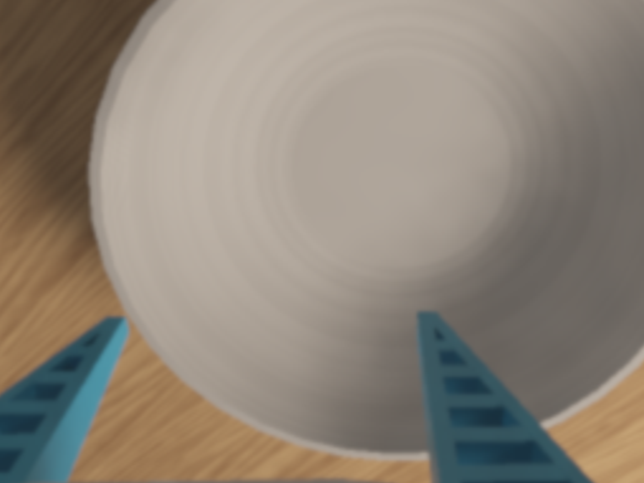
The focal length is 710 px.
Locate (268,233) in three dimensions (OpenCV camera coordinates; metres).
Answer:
(-0.018, -0.003, 0.244)

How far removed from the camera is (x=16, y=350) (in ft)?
0.932

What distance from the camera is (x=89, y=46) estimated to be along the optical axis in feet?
0.739

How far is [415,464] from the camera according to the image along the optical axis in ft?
0.983

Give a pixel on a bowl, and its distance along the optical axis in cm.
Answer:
[405,165], 23.2 cm

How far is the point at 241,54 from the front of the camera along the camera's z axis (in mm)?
206

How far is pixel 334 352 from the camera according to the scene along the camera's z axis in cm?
25.1

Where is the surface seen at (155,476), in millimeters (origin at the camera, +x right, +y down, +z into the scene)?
(-71, 101, 312)

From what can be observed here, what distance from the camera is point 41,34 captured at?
8.84 inches

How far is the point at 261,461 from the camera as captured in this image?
30.4 cm

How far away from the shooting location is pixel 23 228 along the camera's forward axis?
0.258 m
